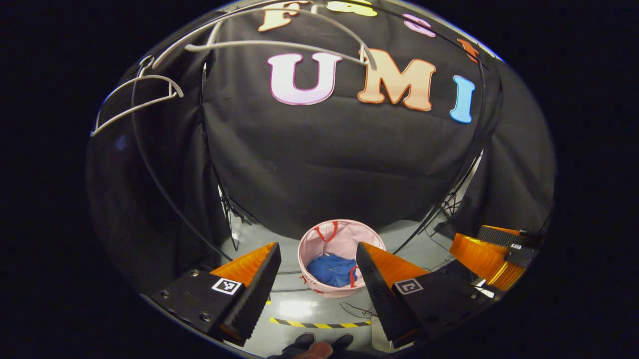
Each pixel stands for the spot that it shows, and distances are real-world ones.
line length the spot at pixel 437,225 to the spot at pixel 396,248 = 0.498 m
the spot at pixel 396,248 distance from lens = 1.065 m
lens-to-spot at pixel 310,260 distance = 0.791 m
